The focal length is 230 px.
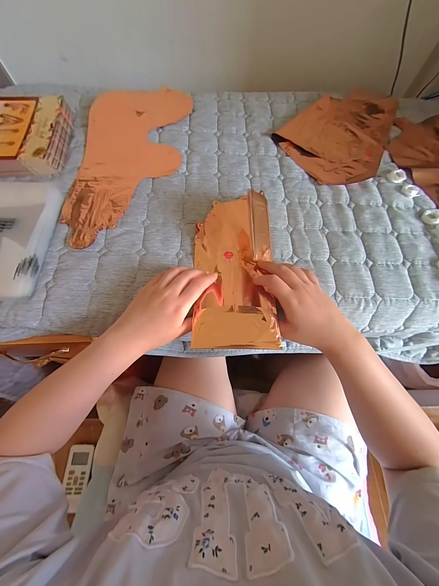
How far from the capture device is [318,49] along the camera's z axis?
628mm

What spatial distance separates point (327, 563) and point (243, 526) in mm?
85

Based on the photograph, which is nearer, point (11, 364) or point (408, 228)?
point (408, 228)

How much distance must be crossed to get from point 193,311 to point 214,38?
79.1 cm

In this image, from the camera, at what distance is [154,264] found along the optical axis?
375 millimetres

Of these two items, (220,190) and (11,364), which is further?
(11,364)

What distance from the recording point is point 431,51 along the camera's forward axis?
0.635 meters

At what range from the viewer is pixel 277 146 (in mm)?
492

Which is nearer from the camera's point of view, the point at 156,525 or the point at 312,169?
the point at 156,525

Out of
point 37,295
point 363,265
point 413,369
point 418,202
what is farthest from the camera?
point 413,369

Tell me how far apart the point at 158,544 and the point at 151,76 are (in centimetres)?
100.0

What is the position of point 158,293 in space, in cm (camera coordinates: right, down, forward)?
(-8.5, 0.0, 31.5)

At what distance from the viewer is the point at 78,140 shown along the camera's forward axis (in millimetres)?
484

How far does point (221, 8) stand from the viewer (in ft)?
1.927

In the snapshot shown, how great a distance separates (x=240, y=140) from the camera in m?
0.497

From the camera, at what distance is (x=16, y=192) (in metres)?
0.400

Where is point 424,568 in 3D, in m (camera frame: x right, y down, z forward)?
(0.181, 0.243, 0.199)

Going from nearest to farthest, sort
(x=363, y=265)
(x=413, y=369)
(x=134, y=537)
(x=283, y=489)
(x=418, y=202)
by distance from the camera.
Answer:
(x=134, y=537)
(x=283, y=489)
(x=363, y=265)
(x=418, y=202)
(x=413, y=369)

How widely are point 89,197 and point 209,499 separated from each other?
51.0 cm

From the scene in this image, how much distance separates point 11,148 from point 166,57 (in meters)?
0.513

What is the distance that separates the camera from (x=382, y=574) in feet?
0.617

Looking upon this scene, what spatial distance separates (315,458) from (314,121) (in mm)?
721

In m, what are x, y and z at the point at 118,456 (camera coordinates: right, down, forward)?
(-0.221, 0.359, 0.494)
